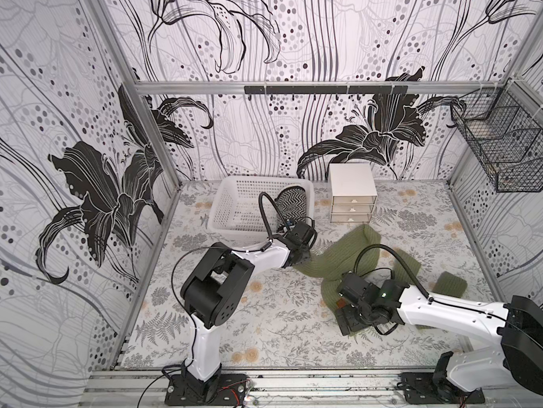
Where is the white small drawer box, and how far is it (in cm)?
(353, 188), 102.0 cm
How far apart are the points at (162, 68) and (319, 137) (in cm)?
57.0
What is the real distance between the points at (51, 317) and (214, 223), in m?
0.475
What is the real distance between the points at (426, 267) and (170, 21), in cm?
107.2
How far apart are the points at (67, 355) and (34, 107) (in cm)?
57.7
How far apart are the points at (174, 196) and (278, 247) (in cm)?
77.0
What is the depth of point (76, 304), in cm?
73.1
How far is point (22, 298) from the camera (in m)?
0.587
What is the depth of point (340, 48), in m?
0.866
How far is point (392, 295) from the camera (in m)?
0.596
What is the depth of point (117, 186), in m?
0.883
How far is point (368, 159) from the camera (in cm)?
119.0
